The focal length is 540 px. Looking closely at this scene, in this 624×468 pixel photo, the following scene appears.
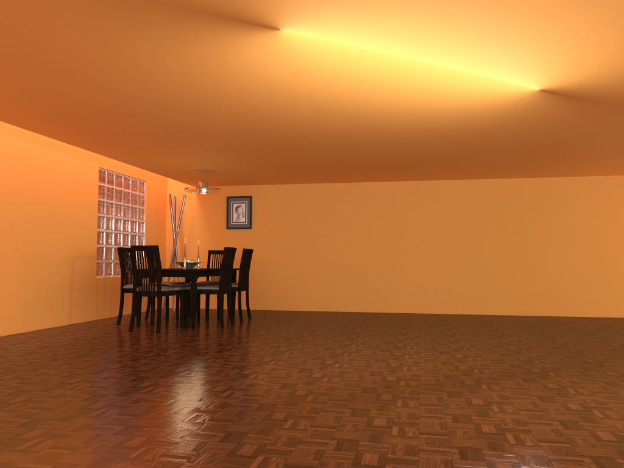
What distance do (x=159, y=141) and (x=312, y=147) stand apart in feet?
4.50

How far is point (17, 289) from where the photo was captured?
15.9 ft

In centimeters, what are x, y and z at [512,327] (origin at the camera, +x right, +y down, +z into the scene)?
(202, 94, 544)

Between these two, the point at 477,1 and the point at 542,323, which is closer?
the point at 477,1

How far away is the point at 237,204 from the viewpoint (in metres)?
7.49

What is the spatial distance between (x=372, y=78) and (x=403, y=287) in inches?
167

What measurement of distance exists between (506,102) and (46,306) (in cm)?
448

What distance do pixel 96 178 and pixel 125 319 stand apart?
162 centimetres

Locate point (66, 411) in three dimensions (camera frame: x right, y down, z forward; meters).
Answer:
(-1.05, 0.76, 2.32)

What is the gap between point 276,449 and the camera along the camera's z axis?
186cm

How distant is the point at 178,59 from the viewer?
9.37ft

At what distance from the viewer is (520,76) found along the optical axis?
3099mm

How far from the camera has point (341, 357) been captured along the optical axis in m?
3.68

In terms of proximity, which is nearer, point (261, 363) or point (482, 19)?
point (482, 19)

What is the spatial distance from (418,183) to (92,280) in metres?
4.12

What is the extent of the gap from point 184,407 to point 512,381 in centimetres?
174

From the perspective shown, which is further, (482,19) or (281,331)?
(281,331)

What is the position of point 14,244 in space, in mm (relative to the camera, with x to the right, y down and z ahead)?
(-2657, 95, 4833)

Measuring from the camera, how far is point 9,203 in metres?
4.77

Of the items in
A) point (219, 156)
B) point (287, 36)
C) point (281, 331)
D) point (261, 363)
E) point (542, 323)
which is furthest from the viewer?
point (542, 323)

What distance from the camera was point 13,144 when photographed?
4817mm

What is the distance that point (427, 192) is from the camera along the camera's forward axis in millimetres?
7005

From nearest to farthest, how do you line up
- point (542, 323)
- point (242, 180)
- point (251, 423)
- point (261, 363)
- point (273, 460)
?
point (273, 460) → point (251, 423) → point (261, 363) → point (542, 323) → point (242, 180)
